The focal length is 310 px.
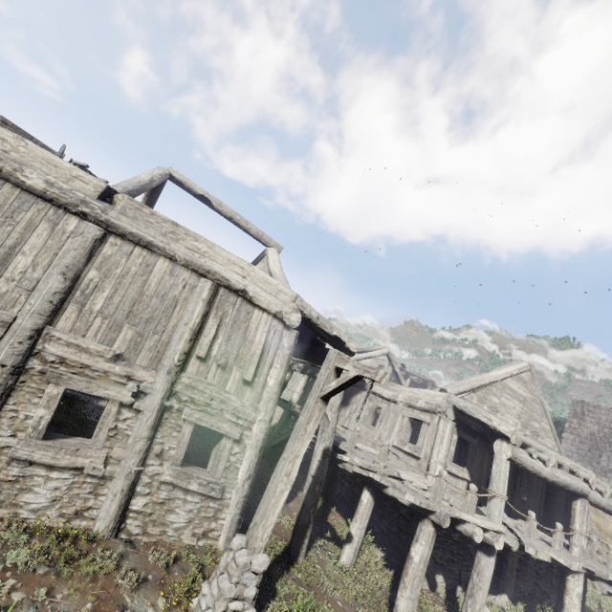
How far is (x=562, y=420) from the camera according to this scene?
98.8ft

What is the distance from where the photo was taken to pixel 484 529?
309 inches

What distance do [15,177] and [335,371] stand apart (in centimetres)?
657

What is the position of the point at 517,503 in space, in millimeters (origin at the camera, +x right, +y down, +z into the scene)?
(8106, 7557, 11711)

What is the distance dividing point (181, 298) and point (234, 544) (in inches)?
183

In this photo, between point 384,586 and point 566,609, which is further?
point 566,609

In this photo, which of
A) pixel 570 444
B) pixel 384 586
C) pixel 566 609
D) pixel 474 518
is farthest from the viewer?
pixel 570 444

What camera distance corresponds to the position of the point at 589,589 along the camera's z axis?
58.4 ft

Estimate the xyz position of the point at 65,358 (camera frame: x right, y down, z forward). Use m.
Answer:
(-4.34, 0.94, 5.52)

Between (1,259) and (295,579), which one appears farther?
(295,579)

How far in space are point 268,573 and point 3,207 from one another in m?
8.84

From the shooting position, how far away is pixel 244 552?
489 centimetres

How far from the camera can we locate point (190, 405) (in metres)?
6.57

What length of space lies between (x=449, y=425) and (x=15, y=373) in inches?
456

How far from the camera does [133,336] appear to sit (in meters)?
6.12

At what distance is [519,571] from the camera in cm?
1198

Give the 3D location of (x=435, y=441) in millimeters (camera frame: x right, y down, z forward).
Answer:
(4449, 4646, 10508)

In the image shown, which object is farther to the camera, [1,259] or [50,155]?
[50,155]

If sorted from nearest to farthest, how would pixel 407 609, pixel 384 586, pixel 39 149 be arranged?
pixel 39 149 → pixel 407 609 → pixel 384 586

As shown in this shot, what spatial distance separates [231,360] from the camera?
7.07 m

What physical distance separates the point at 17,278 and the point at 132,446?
3607 millimetres

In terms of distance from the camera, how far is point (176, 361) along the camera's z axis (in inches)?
250

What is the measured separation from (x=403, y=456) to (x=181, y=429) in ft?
27.9
